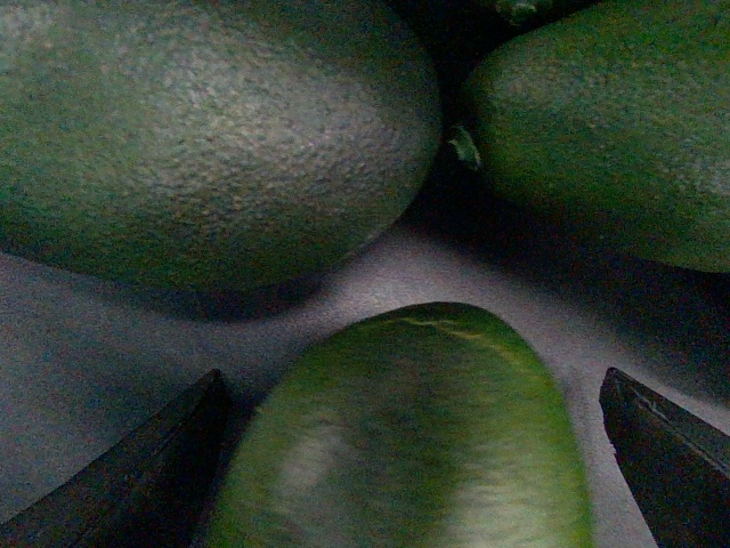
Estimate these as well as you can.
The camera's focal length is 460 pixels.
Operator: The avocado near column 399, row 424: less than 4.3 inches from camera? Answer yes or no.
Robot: yes
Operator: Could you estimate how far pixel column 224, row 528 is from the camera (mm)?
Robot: 65
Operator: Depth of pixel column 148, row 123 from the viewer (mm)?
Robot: 56
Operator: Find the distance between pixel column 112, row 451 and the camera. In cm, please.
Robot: 6.9
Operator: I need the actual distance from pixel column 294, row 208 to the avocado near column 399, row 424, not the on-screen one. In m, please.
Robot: 0.034
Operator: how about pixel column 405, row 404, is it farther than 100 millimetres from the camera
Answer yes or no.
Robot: no
